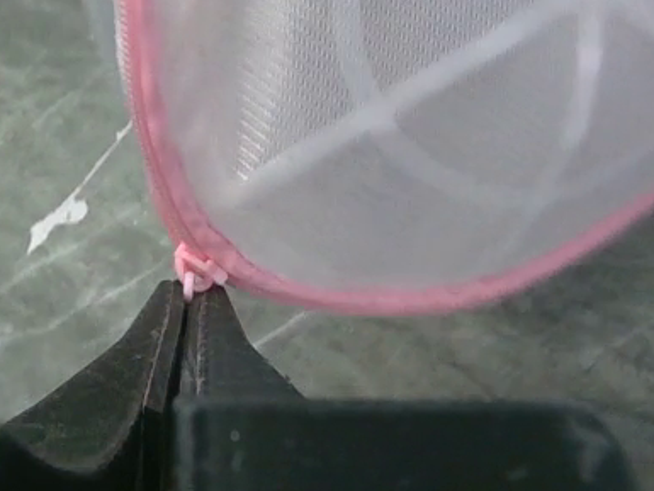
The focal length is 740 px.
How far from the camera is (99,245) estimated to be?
1.019ft

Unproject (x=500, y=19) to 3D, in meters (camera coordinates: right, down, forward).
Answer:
(0.029, -0.039, 0.129)

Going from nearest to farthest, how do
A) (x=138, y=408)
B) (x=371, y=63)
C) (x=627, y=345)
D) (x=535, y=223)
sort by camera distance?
(x=138, y=408)
(x=371, y=63)
(x=535, y=223)
(x=627, y=345)

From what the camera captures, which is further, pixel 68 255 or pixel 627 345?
pixel 68 255

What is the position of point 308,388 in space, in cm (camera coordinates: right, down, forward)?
(-0.8, 5.4, 28.3)

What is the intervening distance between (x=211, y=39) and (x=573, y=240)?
0.084 meters

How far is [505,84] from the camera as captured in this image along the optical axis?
0.135 m

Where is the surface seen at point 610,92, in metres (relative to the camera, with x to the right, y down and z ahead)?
(0.051, -0.028, 0.141)

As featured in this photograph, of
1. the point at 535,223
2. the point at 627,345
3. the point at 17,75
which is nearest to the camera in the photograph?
the point at 535,223

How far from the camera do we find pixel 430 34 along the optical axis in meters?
0.127

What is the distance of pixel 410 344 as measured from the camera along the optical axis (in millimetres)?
286

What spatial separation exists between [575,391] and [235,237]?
0.182 metres

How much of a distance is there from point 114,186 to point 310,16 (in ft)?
0.717

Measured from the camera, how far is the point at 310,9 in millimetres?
122

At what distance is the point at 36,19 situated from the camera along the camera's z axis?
357 millimetres

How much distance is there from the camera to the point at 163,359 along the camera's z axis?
0.099 meters

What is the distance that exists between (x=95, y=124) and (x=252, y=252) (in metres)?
0.225

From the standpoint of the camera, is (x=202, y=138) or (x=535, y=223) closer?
(x=202, y=138)

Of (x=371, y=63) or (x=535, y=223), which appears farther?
(x=535, y=223)

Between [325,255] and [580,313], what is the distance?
17.3cm

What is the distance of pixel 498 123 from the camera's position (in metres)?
0.138

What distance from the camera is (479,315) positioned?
28.8cm

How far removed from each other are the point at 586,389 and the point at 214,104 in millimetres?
200
